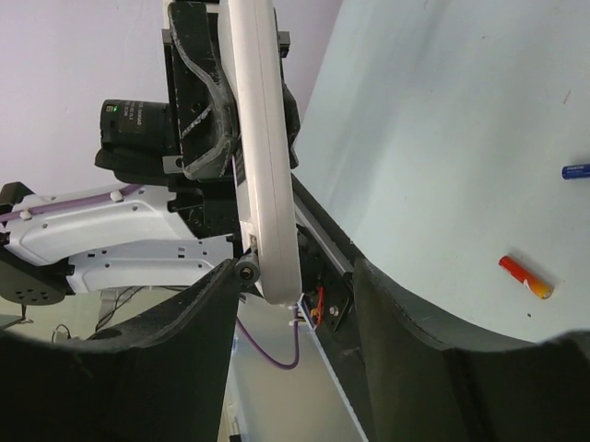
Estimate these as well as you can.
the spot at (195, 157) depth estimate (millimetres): 199
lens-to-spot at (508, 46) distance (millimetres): 321
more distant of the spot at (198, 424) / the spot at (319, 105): spot at (319, 105)
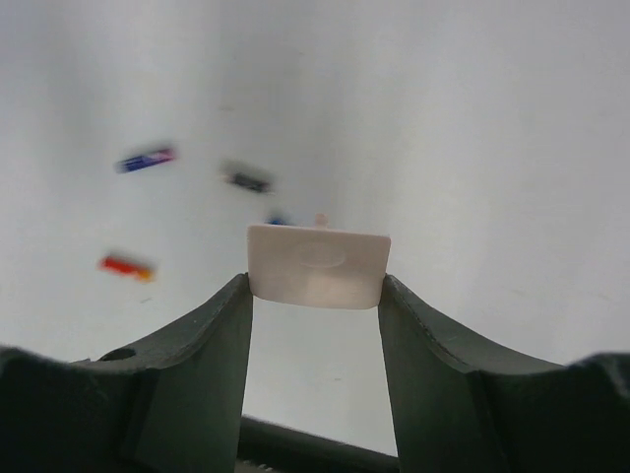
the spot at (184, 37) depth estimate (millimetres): 288
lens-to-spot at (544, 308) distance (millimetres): 294
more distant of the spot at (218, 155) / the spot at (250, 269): spot at (218, 155)
